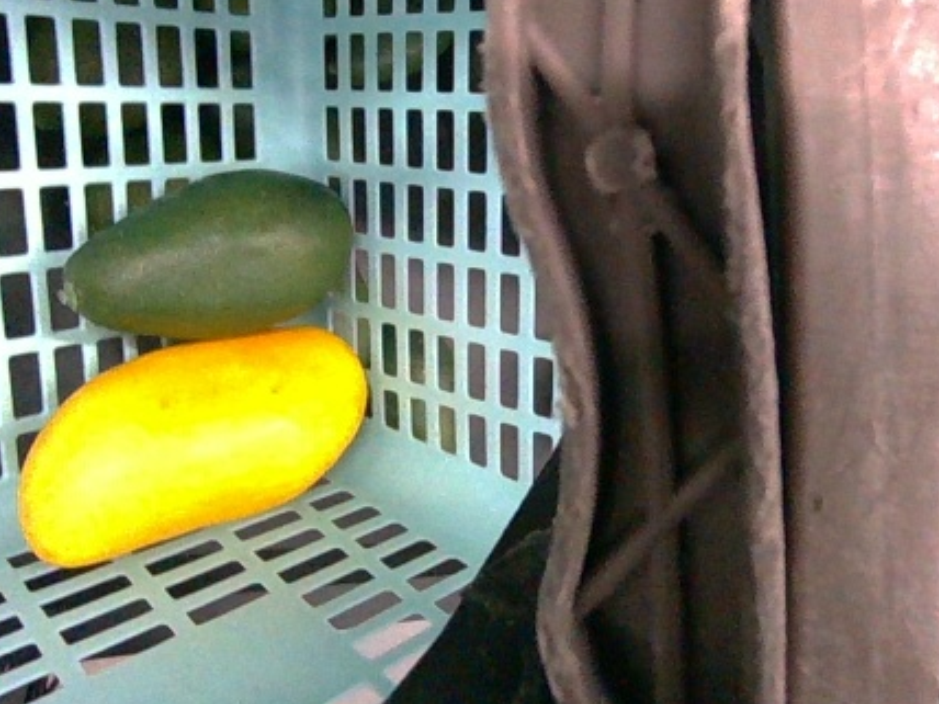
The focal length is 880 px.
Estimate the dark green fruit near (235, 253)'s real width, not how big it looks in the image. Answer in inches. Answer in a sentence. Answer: A gripper closing on the dark green fruit near (235, 253) needs an opening of about 2.0 inches.
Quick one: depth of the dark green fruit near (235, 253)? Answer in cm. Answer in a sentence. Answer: Relative to the camera, the dark green fruit near (235, 253) sits at a depth of 28.4 centimetres.
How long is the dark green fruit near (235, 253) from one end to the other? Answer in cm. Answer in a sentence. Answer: The longest visible dimension of the dark green fruit near (235, 253) is 9.3 centimetres.
